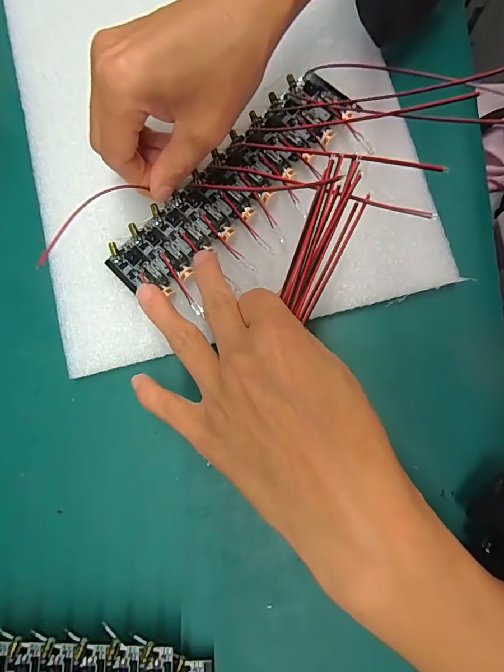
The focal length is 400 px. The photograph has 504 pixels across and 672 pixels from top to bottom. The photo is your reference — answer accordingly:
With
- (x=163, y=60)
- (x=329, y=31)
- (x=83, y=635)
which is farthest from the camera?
(x=329, y=31)

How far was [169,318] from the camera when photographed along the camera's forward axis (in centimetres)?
18.2

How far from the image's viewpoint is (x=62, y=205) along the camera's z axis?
0.23 meters

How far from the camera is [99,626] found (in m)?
0.19

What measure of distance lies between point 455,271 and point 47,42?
28.4 centimetres

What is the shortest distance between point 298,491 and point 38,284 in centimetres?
19.5

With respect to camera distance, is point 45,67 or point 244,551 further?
point 45,67

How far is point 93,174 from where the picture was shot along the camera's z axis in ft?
0.77

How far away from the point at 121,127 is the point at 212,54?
0.160ft

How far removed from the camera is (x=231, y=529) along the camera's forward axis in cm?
21.2

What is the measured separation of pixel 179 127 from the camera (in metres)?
0.18

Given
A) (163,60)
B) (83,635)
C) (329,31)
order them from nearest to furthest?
(163,60) < (83,635) < (329,31)

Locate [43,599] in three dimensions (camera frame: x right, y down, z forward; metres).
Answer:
(-0.102, 0.129, 0.194)

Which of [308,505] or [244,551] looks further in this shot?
[244,551]

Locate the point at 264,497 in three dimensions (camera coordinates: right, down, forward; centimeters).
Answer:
(0.4, 5.8, 14.3)

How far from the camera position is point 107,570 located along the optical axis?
19.7 centimetres

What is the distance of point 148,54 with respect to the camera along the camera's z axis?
0.16 meters

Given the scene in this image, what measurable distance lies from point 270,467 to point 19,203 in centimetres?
22.4

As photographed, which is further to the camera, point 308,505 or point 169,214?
point 169,214

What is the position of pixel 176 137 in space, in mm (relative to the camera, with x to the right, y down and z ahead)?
(-35, -93, 185)

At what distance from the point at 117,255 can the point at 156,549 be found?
0.16 meters

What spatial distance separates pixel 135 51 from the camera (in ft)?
0.52

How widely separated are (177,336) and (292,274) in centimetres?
5.8
